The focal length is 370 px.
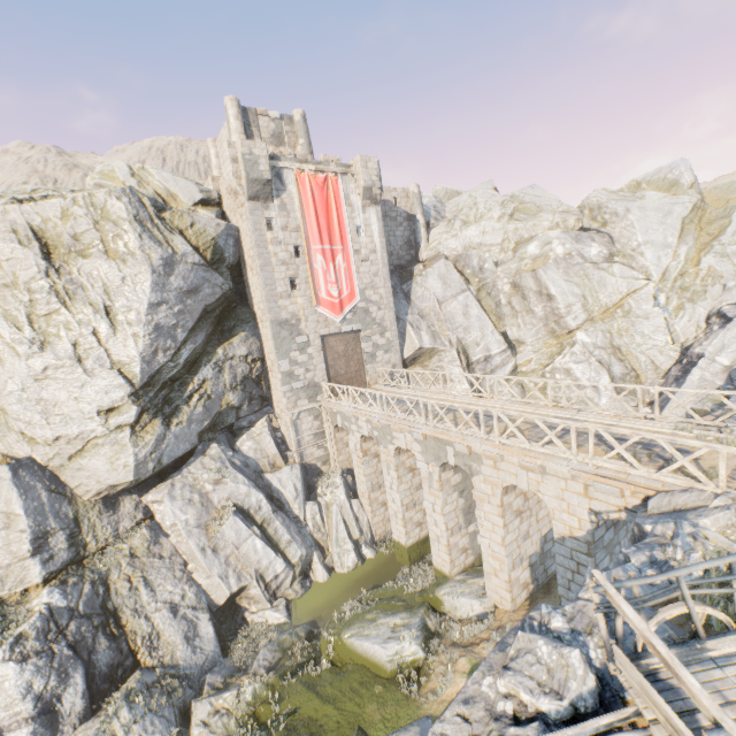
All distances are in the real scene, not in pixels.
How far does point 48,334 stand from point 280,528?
13887 millimetres

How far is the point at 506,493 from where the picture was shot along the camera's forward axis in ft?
43.0

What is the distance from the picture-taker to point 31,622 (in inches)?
512

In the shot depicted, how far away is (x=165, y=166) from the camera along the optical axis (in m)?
77.0

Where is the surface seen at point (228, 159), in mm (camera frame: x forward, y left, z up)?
(19375, 7356, 10989)

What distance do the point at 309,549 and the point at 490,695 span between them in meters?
16.4

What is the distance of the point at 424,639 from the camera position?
44.0 feet

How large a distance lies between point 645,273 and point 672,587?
2664 centimetres

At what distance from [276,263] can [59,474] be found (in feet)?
47.4

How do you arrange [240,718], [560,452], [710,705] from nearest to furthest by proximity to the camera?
1. [710,705]
2. [560,452]
3. [240,718]

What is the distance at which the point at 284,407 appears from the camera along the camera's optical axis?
854 inches

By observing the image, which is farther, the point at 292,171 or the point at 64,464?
the point at 292,171

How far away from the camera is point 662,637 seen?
5102 millimetres

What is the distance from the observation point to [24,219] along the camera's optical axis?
1731 cm

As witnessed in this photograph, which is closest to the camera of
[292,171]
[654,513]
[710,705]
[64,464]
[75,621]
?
[710,705]

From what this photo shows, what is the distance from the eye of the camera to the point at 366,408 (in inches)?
730

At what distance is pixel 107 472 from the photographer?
16531 mm

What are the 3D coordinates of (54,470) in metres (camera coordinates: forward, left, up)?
(16.45, 14.01, -4.60)

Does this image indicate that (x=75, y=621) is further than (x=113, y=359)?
No

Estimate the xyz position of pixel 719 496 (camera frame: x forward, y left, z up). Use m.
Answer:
(7.50, -7.16, -2.61)

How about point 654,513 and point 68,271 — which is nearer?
point 654,513

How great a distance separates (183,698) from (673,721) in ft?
55.0

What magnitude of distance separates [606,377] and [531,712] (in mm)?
24243
